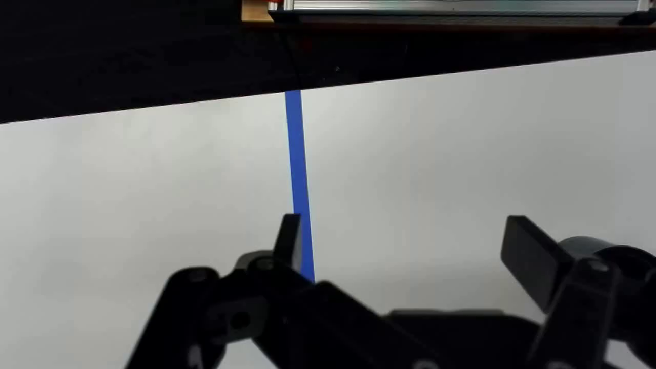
Question: distance from camera to point (140,256) in inches?
Answer: Approximately 22.4 in.

Question: Is point (31,350) nearer to the point the photo was taken from than point (615,99)?
Answer: No.

Question: depth of point (136,240)
Report lengths in inches.
Answer: Approximately 22.3 in.

Question: Point (484,182) vs point (25,251): is the first one farther from the camera?
Answer: No.

Question: What's the distance from my viewpoint to point (286,196) in inches?
Answer: Approximately 20.6 in.

Question: Report the point-to-point distance between point (25,251) and point (615,99). Report lengths in inches.
Answer: Approximately 34.4 in.

Question: In the actual world, point (136,240) is how far from point (484,182) in inches?
Answer: Approximately 20.0 in.

Question: distance from point (140,256) to point (31,350) in inches?
Answer: Approximately 10.3 in.

